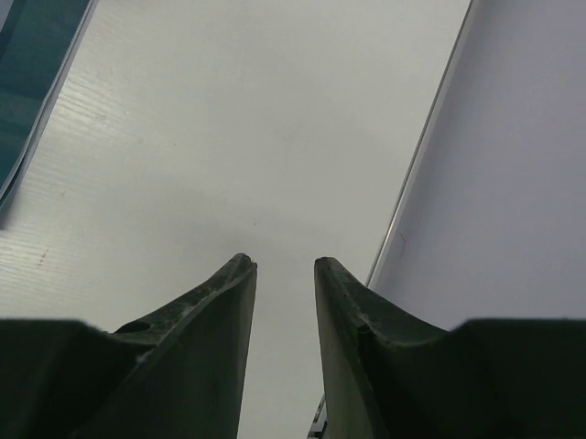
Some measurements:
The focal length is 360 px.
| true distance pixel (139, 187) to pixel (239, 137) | 3.7 inches. |
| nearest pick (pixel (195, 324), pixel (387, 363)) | Pixel (387, 363). |
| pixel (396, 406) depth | 2.2 inches. |
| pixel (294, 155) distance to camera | 13.4 inches. |
